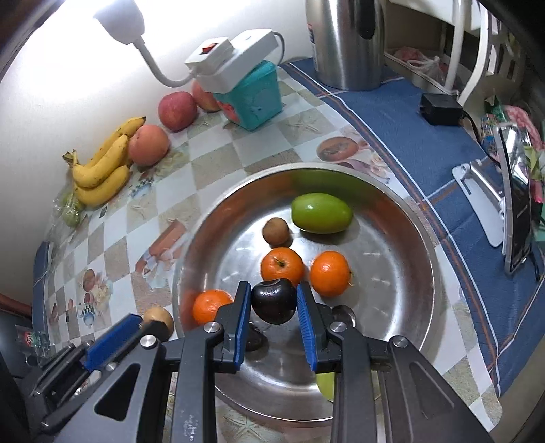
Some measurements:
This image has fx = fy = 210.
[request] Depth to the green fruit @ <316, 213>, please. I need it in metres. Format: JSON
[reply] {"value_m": 0.18}
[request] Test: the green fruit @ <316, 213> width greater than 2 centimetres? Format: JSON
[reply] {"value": true}
